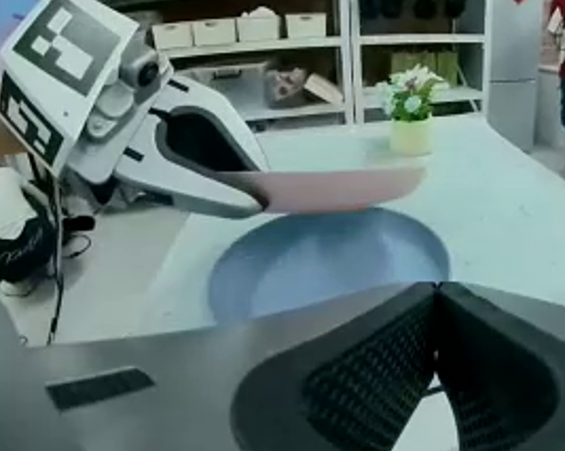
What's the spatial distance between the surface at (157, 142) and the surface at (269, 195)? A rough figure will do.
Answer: Roughly 8 cm.
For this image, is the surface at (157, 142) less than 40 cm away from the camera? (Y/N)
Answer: Y.
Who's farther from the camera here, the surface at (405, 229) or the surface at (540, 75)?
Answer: The surface at (540, 75).
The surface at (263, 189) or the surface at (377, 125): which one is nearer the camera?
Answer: The surface at (263, 189).
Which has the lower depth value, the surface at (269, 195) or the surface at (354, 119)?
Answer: The surface at (269, 195).
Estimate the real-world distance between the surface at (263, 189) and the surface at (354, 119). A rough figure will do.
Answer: Roughly 195 cm.
